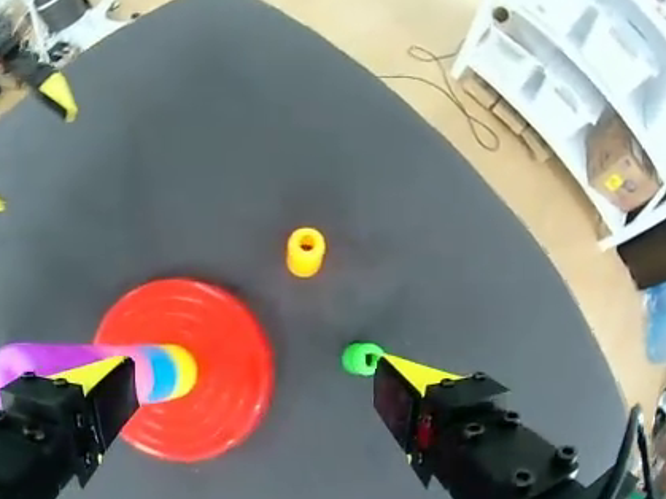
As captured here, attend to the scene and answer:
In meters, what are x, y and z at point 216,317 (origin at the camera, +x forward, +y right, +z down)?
(0.268, -0.096, 0.058)

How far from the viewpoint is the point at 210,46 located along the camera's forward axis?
0.389m

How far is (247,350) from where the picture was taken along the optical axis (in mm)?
263

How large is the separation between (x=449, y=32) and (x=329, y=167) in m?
1.728

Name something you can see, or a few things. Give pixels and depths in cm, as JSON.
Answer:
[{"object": "orange cylinder", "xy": [307, 251], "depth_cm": 26.3}]

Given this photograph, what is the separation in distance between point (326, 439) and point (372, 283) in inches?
5.90

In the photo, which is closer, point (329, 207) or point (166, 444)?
point (166, 444)

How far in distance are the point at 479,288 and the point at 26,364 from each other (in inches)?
14.16

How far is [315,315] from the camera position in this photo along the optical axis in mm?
300

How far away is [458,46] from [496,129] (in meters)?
0.548

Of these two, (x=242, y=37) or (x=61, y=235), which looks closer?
(x=61, y=235)

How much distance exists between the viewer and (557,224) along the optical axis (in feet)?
3.980

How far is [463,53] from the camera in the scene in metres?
1.244

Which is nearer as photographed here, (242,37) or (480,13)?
(242,37)

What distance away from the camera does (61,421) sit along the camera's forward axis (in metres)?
0.051

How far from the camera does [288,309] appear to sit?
0.299 meters

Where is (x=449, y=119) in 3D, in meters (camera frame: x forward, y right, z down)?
(1.308, 0.516, -0.541)

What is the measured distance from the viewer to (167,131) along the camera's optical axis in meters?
0.341
